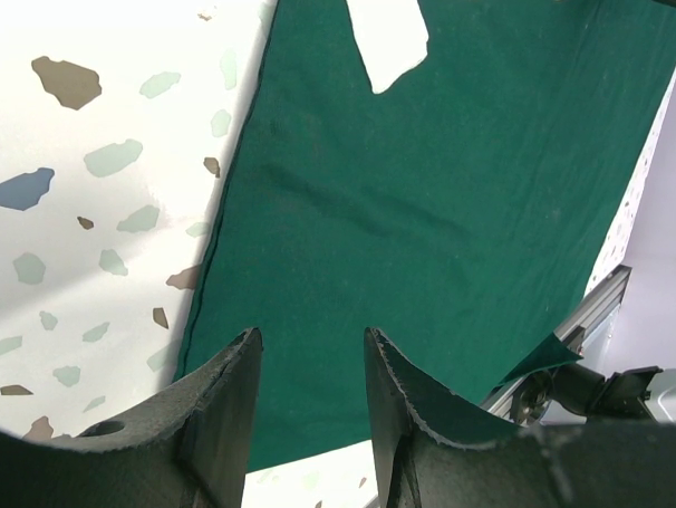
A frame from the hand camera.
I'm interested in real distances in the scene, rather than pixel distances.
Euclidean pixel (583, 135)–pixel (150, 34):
17.0 inches
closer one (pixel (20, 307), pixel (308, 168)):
pixel (20, 307)
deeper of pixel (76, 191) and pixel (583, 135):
pixel (583, 135)
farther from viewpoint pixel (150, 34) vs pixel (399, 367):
pixel (150, 34)
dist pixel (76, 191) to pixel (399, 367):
5.0 inches
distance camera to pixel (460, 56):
10.4 inches
